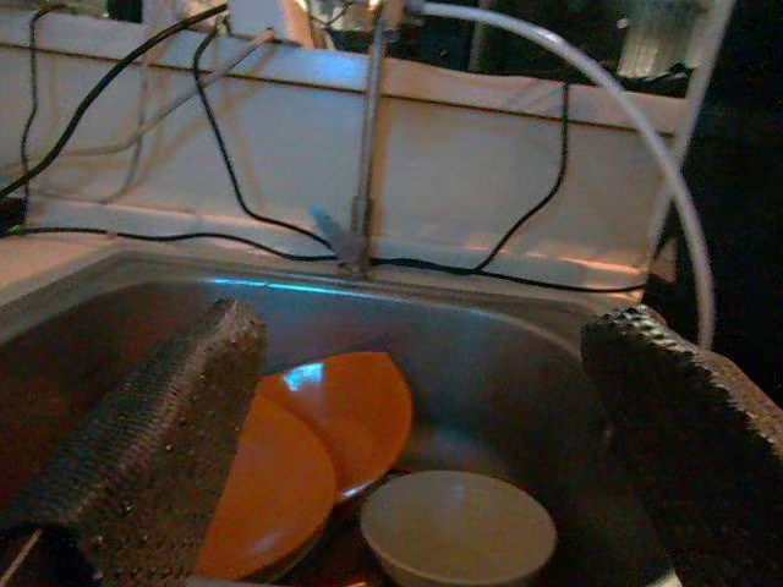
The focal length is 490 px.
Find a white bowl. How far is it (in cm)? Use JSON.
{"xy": [455, 530], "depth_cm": 44.3}
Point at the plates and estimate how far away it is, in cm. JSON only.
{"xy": [332, 428], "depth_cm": 52.1}
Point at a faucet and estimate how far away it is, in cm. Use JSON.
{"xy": [365, 147], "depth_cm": 52.8}
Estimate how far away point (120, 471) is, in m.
0.055
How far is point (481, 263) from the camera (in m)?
0.616
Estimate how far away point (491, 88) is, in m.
0.532
